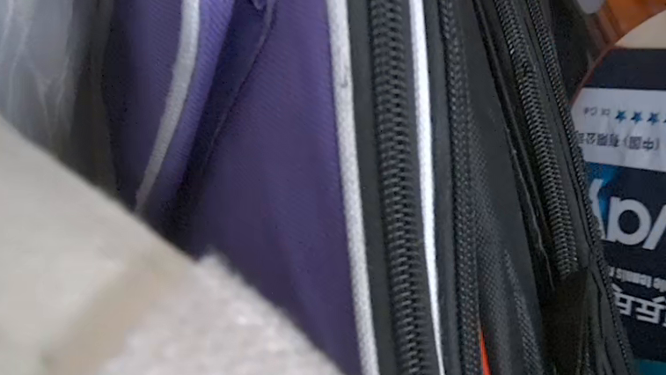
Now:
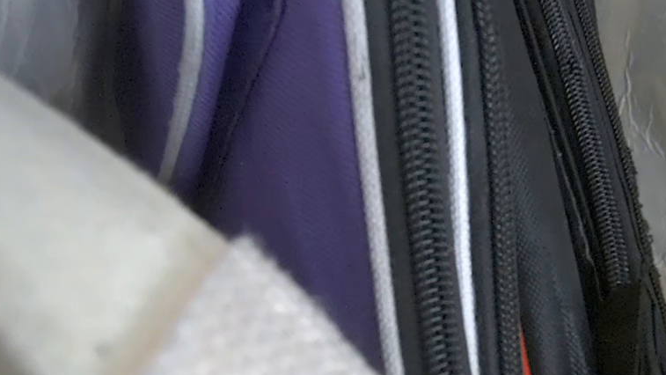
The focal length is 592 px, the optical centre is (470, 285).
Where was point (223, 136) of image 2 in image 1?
[201, 127]
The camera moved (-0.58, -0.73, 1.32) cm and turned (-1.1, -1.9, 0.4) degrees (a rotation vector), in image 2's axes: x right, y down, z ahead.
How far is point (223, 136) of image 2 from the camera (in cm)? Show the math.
Same point in image 1: (201, 127)
Lens distortion: small, but non-square pixels can throw off triangulation
Depth ≈ 13.3 cm
